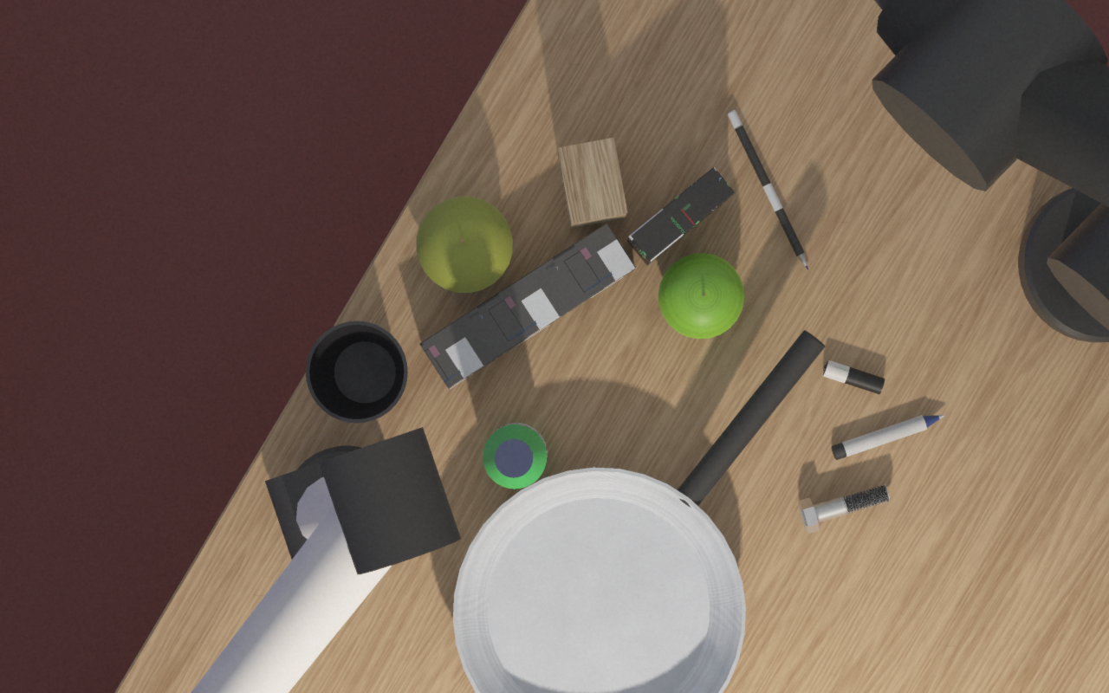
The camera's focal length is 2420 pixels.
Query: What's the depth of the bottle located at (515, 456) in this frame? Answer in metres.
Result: Approx. 1.87 m.
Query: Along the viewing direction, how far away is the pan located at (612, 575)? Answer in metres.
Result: Approx. 2.02 m.
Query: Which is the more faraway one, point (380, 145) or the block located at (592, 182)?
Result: Point (380, 145).
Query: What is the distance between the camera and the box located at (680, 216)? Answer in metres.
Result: Approx. 1.95 m.
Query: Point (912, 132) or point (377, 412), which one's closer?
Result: Point (912, 132).
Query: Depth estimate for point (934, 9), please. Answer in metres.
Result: Approx. 1.53 m.
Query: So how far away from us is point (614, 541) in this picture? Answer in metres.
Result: Approx. 2.02 m.
